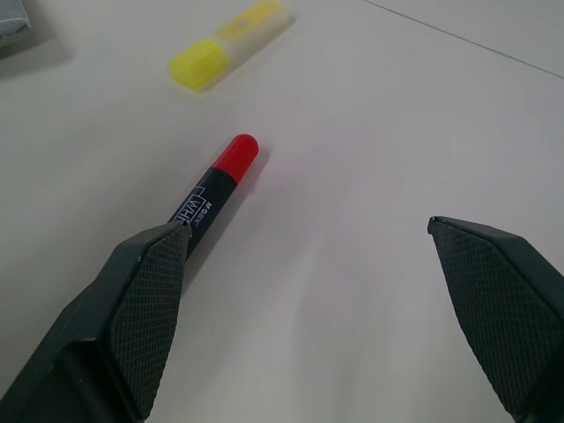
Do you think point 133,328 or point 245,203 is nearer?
point 133,328

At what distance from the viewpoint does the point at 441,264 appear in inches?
3.79

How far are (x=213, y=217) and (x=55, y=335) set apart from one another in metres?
0.122

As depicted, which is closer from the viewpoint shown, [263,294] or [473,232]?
[473,232]

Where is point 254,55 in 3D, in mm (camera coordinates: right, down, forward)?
(-18, -121, 268)

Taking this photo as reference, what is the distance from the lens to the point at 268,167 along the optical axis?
213 millimetres

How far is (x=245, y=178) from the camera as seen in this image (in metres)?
0.209

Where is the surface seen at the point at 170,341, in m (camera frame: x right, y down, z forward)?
(-0.025, 0.030, 0.081)

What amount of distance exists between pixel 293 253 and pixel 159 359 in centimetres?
11.7

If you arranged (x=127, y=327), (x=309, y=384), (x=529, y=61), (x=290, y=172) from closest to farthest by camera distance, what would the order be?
(x=127, y=327) < (x=309, y=384) < (x=290, y=172) < (x=529, y=61)

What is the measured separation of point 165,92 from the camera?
24.0cm

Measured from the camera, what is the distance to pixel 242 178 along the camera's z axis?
20.9cm

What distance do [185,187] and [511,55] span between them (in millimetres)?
312

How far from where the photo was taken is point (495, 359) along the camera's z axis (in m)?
0.072

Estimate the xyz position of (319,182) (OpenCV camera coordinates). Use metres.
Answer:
(0.025, -0.017, 0.209)

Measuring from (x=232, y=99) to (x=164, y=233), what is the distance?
176mm

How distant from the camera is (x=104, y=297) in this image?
0.201ft

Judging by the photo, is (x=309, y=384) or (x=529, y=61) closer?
(x=309, y=384)

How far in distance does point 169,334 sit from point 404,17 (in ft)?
1.164

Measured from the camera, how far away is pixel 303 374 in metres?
0.156

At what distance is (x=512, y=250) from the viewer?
0.071m

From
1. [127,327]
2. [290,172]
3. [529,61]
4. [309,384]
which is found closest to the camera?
[127,327]
